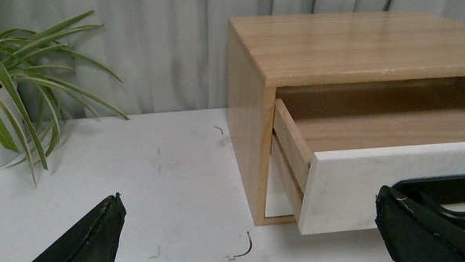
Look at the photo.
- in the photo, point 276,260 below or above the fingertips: below
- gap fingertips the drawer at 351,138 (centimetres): 28.4
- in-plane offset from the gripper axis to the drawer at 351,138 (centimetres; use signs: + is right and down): (14.5, 11.8)
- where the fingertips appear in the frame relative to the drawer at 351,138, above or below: below
